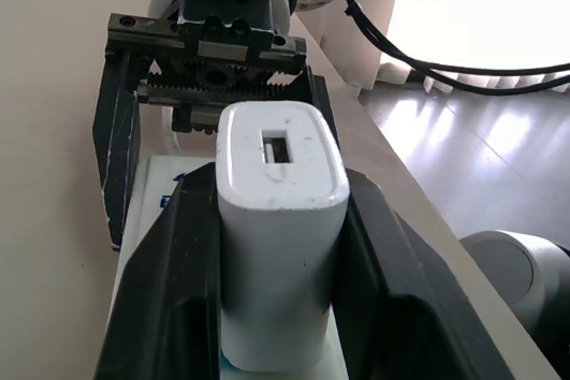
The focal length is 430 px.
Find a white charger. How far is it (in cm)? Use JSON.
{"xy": [274, 207], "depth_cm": 6.6}
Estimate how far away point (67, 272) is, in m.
0.140
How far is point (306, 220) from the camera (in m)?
0.067
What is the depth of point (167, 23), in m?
0.153
